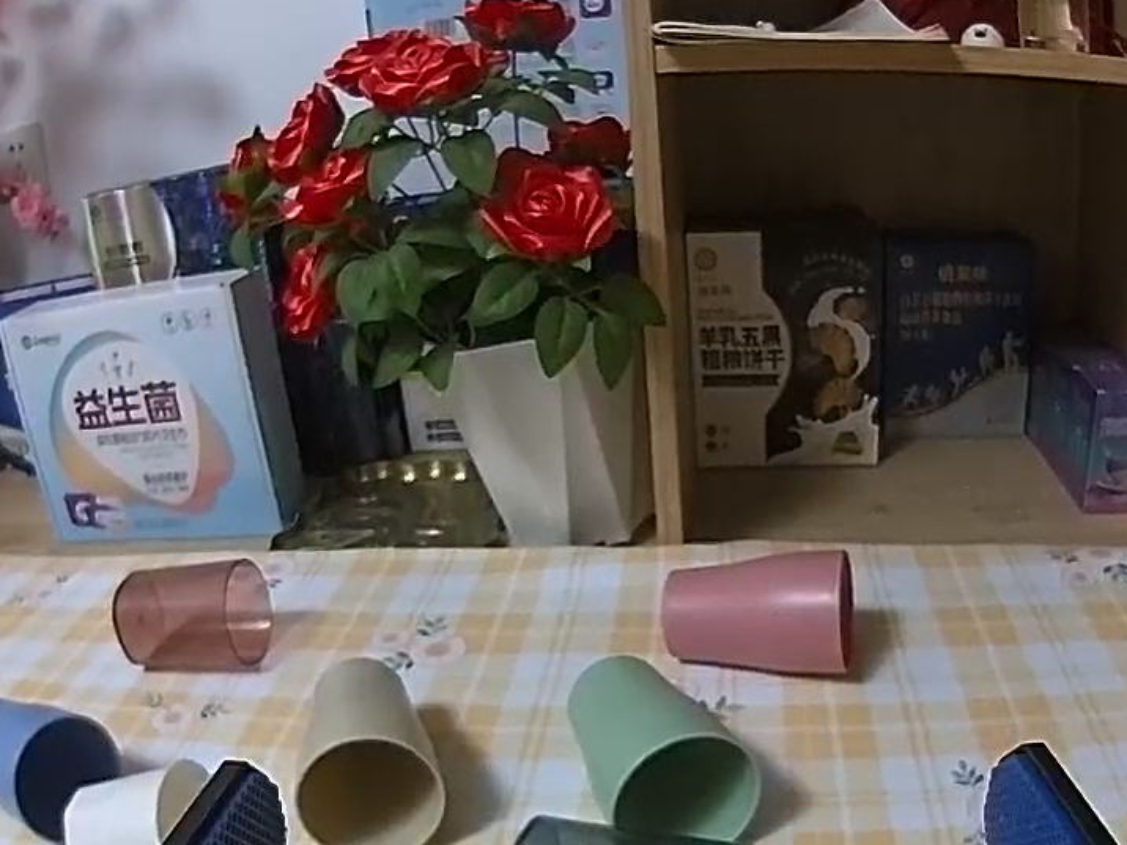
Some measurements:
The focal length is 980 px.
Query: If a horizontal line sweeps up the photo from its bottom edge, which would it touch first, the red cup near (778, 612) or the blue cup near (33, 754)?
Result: The blue cup
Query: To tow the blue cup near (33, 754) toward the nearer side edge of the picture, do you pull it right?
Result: No
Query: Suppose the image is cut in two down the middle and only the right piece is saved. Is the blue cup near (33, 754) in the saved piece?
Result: No
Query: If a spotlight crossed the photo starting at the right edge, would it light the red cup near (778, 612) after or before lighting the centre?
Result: Before
